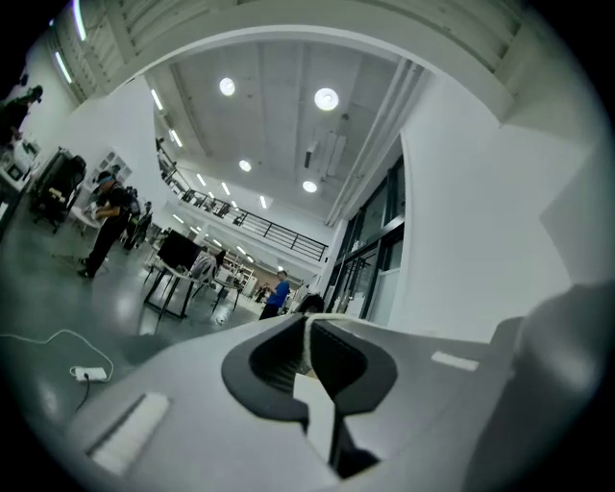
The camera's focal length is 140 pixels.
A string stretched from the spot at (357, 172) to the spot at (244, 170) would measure 6.209m.
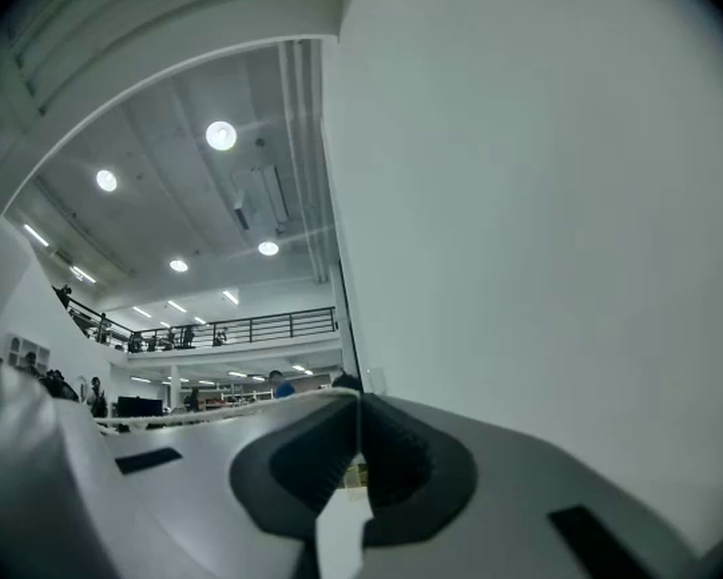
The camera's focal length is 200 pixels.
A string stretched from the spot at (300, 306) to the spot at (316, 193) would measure 4.230m.
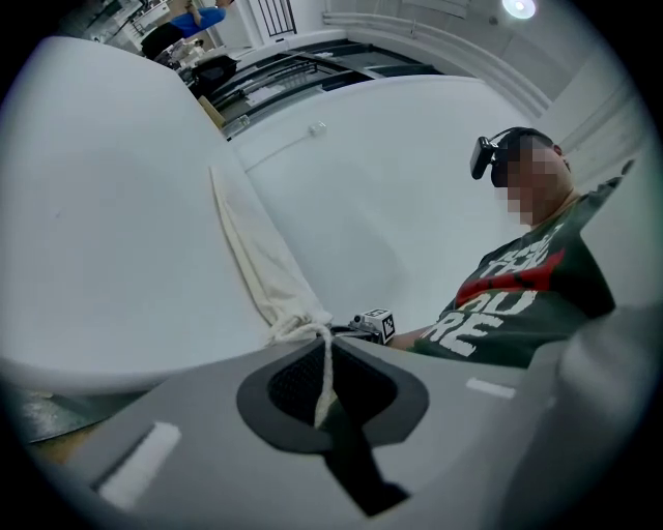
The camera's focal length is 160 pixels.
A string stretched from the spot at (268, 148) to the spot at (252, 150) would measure 0.110m.
